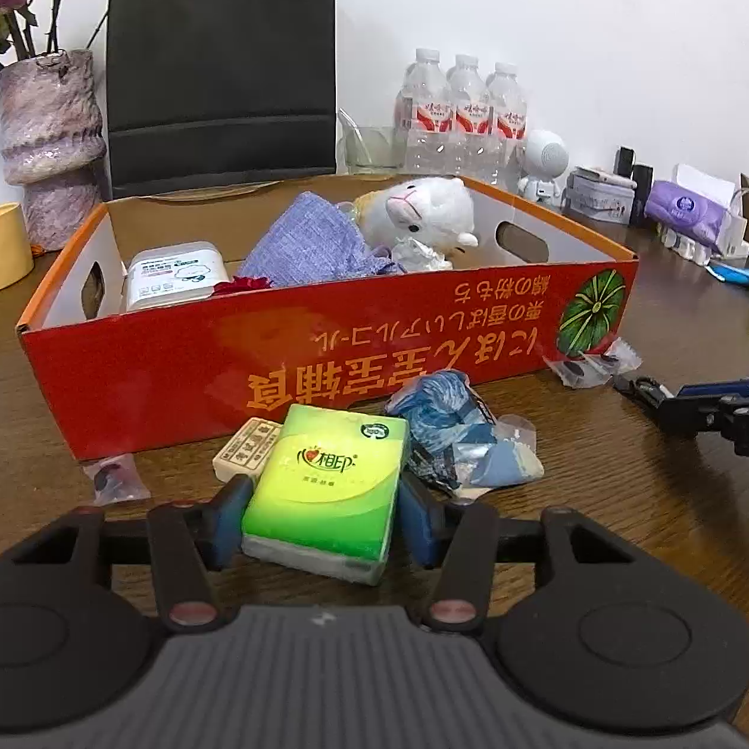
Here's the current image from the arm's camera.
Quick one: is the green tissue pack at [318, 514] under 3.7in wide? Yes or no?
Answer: yes
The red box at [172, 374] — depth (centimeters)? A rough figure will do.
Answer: 17cm
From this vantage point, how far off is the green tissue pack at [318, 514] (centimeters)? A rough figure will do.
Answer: 13cm
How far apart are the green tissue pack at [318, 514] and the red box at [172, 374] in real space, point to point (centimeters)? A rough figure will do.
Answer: 8cm
